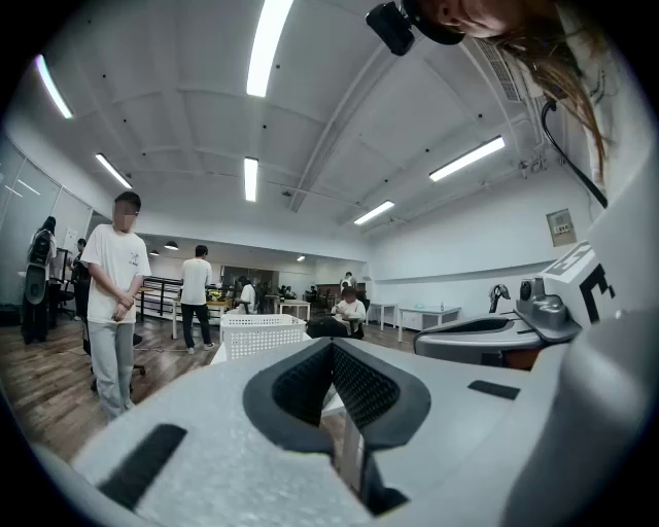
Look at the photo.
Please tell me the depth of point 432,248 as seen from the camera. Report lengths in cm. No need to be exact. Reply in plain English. Looking through the camera, point 432,248 is about 352 centimeters away.
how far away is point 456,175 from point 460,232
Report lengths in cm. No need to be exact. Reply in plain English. Point 460,232 and point 456,175 are 126 centimeters apart.
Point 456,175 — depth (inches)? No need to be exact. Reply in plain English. Point 456,175 sits 94 inches from the camera.
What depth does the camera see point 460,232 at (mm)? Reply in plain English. The range from the camera to point 460,232 is 2885 millimeters.
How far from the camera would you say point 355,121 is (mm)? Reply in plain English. From where the picture was taken, point 355,121 is about 1835 millimeters away.
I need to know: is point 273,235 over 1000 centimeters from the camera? No.
